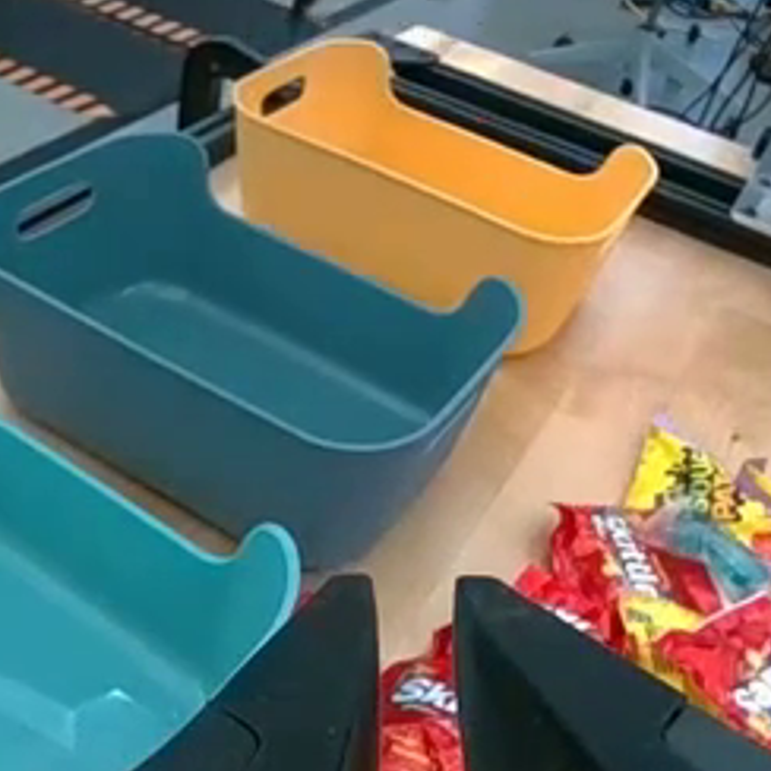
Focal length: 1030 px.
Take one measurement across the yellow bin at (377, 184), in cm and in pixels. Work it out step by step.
Real size: about 20.6 cm
Edges: (244, 82), (602, 264)
Size in pixels = sqrt((602 - 244)^2 + (264 - 82)^2) = 402 px
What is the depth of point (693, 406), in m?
0.516
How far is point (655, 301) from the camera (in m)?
0.588
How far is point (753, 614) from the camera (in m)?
0.391
